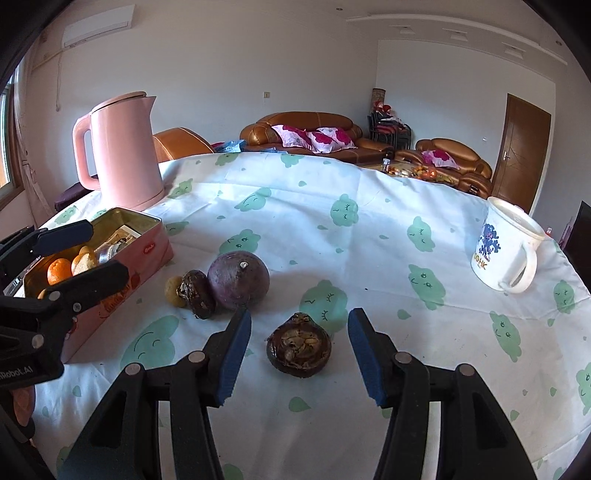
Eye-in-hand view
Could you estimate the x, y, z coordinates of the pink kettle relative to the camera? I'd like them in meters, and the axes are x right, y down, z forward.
(-0.304, -0.136, 0.311)
